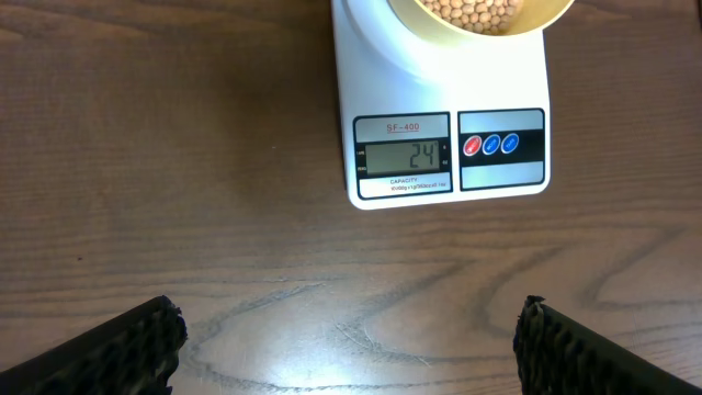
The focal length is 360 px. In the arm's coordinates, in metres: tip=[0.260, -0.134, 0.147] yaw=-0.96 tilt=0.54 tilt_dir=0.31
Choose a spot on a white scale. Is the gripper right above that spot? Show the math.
White scale: at (446, 113)
Spot straight below the gripper: (312, 259)
Offset right in the picture: about 0.089 m
Offset up in the picture: about 0.100 m
Picture right, in the arm's axes = (cos(yaw), sin(yaw)) = (cos(-0.96), sin(-0.96)) = (0.574, -0.819)
Picture up, in the arm's axes = (-sin(yaw), cos(yaw)) = (0.819, 0.574)
Move = offset right * picture right + offset up * picture up = 0.089 * (0.574, -0.819) + 0.100 * (0.819, 0.574) = (0.133, -0.015) m
Goal = tip + move = (0.260, -0.134) + (0.133, -0.015) = (0.393, -0.149) m
Distance to move = sqrt(0.133^2 + (-0.015)^2) = 0.134 m
Lined up (within 0.02 m)? 0.134 >= 0.02, so no
